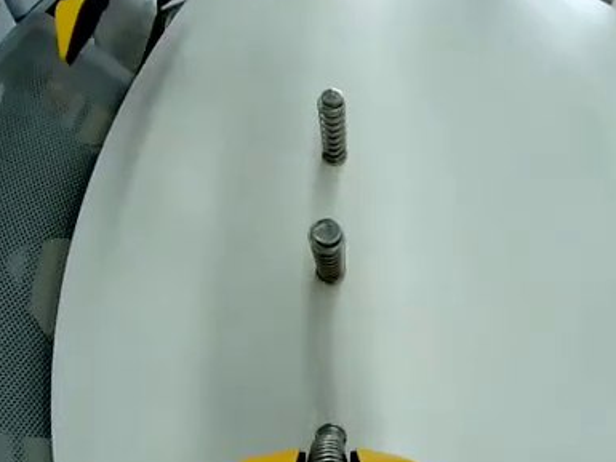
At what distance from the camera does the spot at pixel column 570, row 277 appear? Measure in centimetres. Its depth is about 17.8 cm.
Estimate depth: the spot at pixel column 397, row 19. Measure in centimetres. I'd estimate 30.3 cm.
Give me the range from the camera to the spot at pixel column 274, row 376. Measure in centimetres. 17.3 cm from the camera.
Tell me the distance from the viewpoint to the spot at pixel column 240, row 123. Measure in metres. About 0.250 m from the camera.
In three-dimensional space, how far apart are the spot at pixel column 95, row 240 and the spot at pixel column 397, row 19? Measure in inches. It's about 13.8 in.
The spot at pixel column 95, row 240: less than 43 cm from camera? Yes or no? yes
